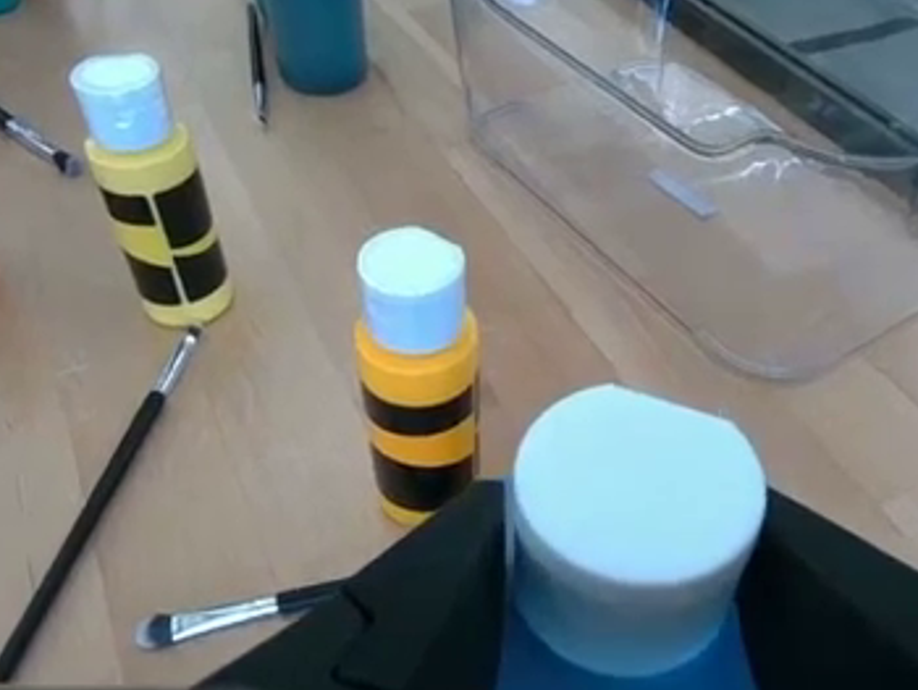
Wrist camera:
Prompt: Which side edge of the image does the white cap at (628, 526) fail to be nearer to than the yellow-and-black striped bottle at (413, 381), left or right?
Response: left

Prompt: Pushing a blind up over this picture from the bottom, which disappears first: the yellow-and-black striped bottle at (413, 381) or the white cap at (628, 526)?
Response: the white cap

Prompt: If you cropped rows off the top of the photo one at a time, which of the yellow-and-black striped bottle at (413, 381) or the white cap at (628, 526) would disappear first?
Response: the yellow-and-black striped bottle

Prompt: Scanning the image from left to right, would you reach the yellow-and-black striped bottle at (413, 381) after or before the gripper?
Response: before

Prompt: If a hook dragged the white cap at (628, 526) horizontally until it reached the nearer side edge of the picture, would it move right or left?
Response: right

